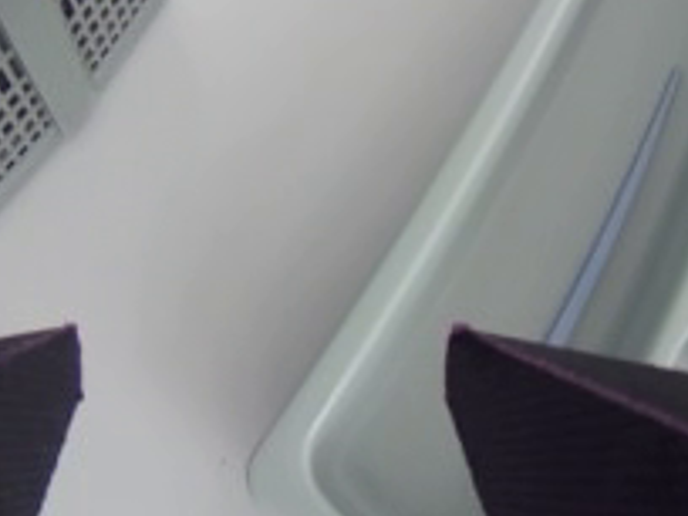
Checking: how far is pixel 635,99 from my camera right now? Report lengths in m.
0.290 m

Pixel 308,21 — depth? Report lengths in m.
0.300 m

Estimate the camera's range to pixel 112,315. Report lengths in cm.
25.6 cm

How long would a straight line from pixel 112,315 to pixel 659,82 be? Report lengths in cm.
23.2 cm

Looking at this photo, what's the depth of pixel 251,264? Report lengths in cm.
26.5 cm

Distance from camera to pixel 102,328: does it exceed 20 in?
no

